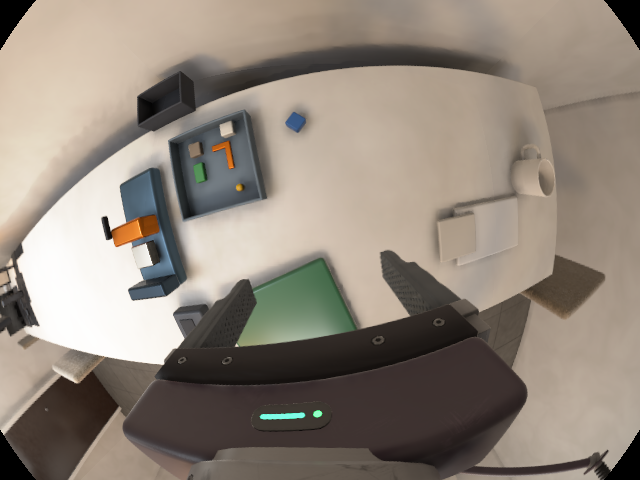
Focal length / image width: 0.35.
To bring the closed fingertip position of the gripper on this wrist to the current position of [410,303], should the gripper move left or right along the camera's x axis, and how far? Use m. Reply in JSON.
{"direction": "right", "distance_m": 0.056}

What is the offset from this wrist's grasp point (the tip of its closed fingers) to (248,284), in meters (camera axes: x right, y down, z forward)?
(-0.056, 0.005, -0.005)

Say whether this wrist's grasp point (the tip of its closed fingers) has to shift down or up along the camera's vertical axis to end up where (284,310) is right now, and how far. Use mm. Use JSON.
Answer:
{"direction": "down", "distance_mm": 108}

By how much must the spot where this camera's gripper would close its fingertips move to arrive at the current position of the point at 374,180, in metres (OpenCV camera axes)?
(0.106, -0.144, 0.220)

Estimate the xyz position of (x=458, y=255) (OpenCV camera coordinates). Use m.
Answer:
(0.295, 0.033, 0.415)

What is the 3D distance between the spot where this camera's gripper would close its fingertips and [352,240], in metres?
0.25

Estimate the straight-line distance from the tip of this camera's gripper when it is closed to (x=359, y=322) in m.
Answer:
0.33

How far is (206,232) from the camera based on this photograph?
41.8 centimetres

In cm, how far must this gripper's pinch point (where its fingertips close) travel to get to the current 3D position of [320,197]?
25.1

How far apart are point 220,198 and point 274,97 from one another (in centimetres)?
22.2

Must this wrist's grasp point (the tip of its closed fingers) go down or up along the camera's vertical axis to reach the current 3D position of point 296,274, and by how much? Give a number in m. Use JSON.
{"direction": "down", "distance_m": 0.032}

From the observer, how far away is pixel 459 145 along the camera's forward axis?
0.39 m

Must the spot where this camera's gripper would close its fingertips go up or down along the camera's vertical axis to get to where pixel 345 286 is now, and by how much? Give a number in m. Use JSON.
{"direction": "down", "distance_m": 0.062}

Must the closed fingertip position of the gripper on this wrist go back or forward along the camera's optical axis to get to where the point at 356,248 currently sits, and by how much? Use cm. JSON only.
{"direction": "forward", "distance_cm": 24.7}

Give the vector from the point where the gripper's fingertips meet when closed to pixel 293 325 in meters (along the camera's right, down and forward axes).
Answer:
(-0.051, 0.143, 0.252)

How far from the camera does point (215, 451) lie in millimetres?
30

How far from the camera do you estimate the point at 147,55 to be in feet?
0.81

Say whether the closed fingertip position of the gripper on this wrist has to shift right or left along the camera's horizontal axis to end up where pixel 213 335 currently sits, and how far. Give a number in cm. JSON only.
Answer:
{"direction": "left", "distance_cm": 5.5}

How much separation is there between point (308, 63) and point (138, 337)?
957 millimetres

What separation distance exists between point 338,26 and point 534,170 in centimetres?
54.4
